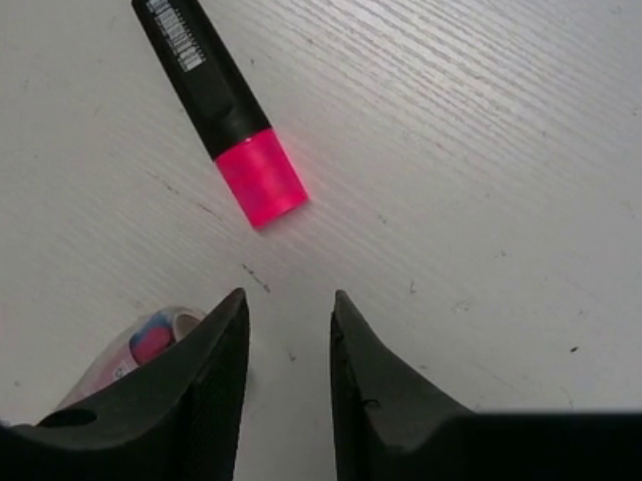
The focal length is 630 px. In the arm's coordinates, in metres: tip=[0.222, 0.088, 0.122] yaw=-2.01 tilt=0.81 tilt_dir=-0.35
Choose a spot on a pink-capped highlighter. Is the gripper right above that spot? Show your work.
Pink-capped highlighter: pixel (221, 96)
Going straight down, the gripper lands at: (326, 254)
Error right in the image ≈ -0.041 m
Error up in the image ≈ 0.061 m
Image right, in the arm's axes = (cos(yaw), sin(yaw)) = (cos(-2.01), sin(-2.01)) = (-0.425, -0.905)
Image up, in the arm's axes = (-sin(yaw), cos(yaw)) = (0.905, -0.425)
Move = error right * image right + error up * image up = -0.041 * (-0.425, -0.905) + 0.061 * (0.905, -0.425) = (0.073, 0.011) m
Goal = tip + move = (0.222, 0.088) + (0.073, 0.011) = (0.295, 0.099) m
Distance to move = sqrt(0.073^2 + 0.011^2) = 0.074 m
Lined up (within 0.02 m)? 0.074 >= 0.02, so no
